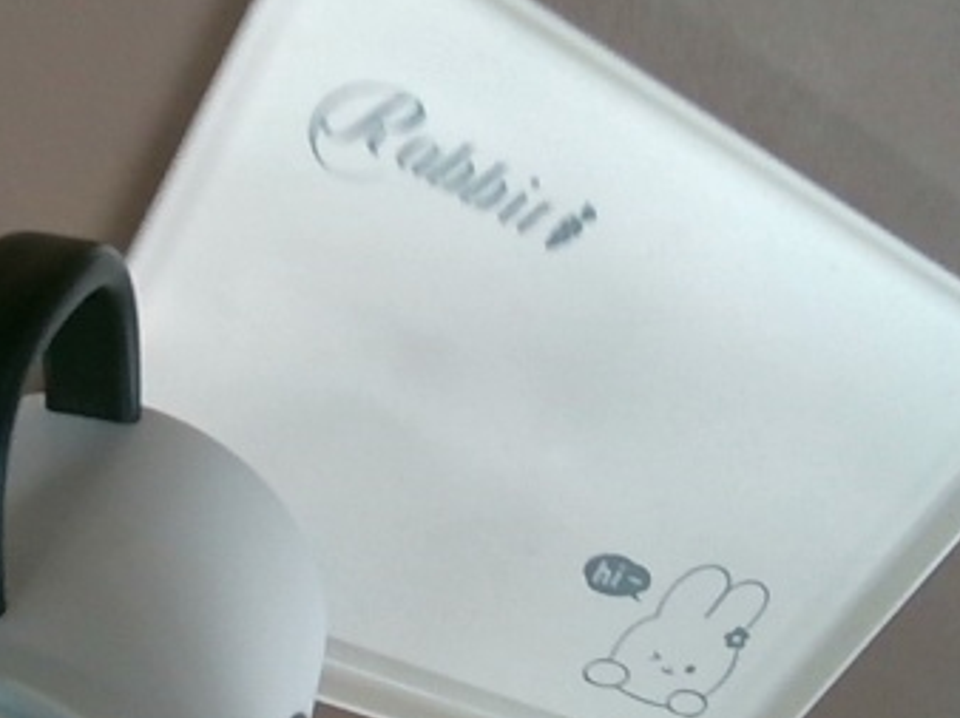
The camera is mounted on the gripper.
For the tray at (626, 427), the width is 22.0 centimeters.
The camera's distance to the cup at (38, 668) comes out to 11.4 centimeters.
